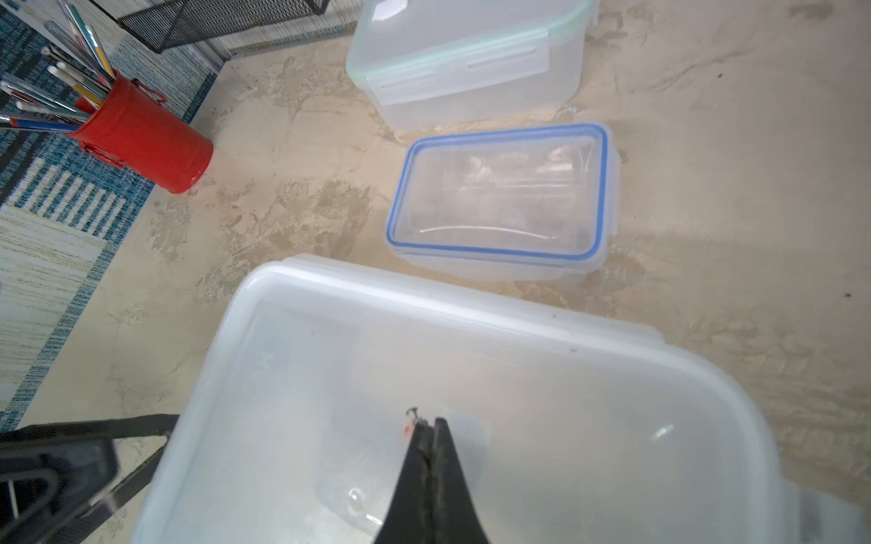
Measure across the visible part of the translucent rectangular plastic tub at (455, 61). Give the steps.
Real span ≈ 19.0 cm
Edge pixels: (346, 65), (581, 65)
Apparent span = 581 - 346 = 235 px
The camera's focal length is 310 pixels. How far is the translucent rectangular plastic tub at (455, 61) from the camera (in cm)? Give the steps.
Depth = focal length × real span / apparent span = 310 × 19.0 / 235 = 25.1 cm
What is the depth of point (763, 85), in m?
0.210
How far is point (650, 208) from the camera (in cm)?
20.8
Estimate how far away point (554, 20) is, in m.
0.197
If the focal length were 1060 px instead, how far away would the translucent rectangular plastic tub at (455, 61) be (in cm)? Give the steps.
Depth = focal length × real span / apparent span = 1060 × 19.0 / 235 = 85.7 cm
